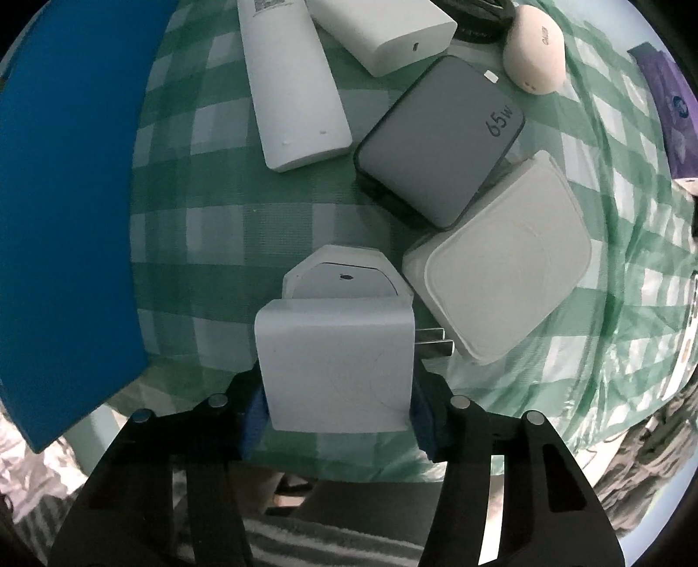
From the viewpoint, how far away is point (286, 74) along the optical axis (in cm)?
12.0

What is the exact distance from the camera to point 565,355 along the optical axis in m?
0.16
